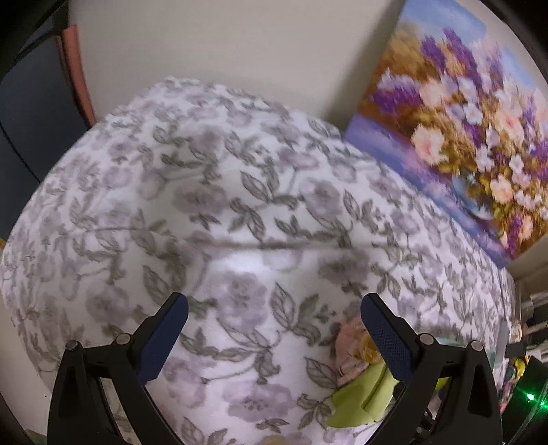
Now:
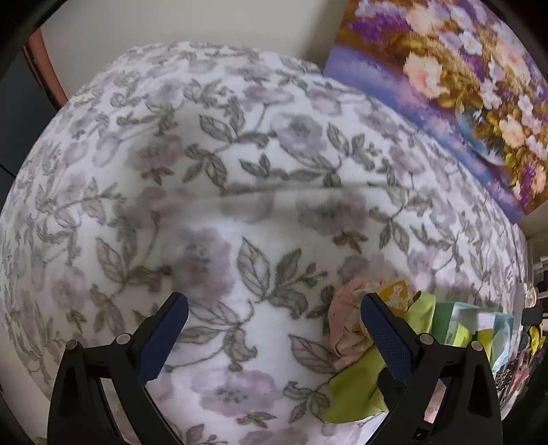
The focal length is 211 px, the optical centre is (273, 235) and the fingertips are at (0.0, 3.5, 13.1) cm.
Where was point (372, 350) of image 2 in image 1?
[367, 370]
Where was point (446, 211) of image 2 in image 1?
[434, 265]
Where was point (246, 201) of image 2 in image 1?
[280, 255]
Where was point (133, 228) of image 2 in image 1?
[182, 263]
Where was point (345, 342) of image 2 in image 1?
[347, 364]
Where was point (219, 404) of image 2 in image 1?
[244, 411]
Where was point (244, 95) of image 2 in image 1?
[278, 157]
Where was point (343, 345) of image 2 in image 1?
[345, 365]
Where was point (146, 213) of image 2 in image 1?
[196, 254]
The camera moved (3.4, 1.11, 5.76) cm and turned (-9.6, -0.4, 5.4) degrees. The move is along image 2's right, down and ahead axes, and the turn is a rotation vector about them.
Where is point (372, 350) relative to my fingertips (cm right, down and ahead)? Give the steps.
Match in image 1: (367, 370)
Lens distortion: too large to triangulate
Depth ~ 14.2 cm
Right of the camera ~ 8.2 cm
Down from the camera ~ 9.5 cm
Offset = (right, down, depth) - fingertips = (8.2, 9.5, 14.2) - (0.0, 3.5, 13.1) = (8.2, 6.0, 1.1) cm
If I closed now, would that point be between the fingertips? no
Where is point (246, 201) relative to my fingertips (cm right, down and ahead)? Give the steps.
Match in image 1: (280, 255)
Lens distortion: small
Corrected for the turn = (280, 255) rotated by (9.6, 0.4, -5.4) degrees = (282, 219)
Parallax in x = 282 - 246 = 36 px
Pixels from centre = 282 - 273 = 9 px
Depth = (focal length * move right - pixels from centre * move ahead) / parallax = (211 * 3.4 - 9 * 5.76) / 36 = (717.4 - 51.84) / 36 = 665.56 / 36 = 18.5 cm
Right of the camera = (x - centre x) * depth / focal length = (246 - 273) * 18.5 / 211 = -2.4 cm
Down from the camera = (y - centre y) * depth / focal length = (201 - 235) * 18.5 / 211 = -3.0 cm
Offset = (right, down, depth) - fingertips = (-2.4, -3.0, 18.5) - (0.0, 3.5, 13.1) = (-2.4, -6.5, 5.4) cm
If I closed now, would that point be between the fingertips? no
